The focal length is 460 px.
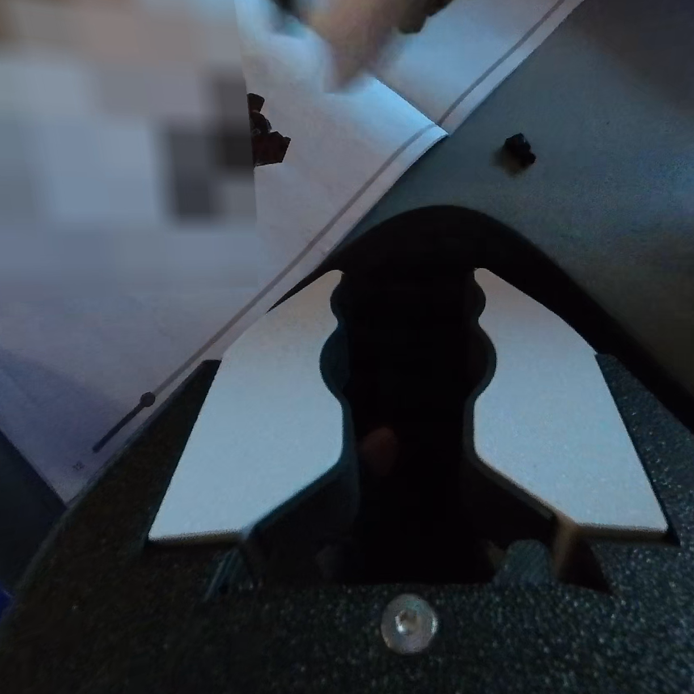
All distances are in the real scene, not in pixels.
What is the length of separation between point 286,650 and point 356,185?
0.531ft

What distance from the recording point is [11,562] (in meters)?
0.170

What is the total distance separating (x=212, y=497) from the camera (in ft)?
0.240

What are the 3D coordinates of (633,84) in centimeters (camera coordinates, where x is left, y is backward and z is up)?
(-12.9, -17.8, 11.8)

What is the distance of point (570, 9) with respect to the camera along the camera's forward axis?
0.188 metres

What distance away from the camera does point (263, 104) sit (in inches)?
7.55

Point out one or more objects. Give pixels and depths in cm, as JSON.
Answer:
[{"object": "open booklet", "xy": [336, 139], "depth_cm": 18.5}, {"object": "grey worktop", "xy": [690, 221], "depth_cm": 16.3}]

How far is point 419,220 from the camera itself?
16.4 centimetres

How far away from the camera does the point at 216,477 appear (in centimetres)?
7.6

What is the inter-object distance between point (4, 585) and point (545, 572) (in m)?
0.178

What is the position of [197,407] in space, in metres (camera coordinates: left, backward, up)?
(0.026, -0.089, -0.010)

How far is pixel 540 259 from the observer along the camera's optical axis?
0.154 meters

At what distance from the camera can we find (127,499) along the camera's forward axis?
0.246ft

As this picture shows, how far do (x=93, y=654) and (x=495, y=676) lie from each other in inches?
1.75
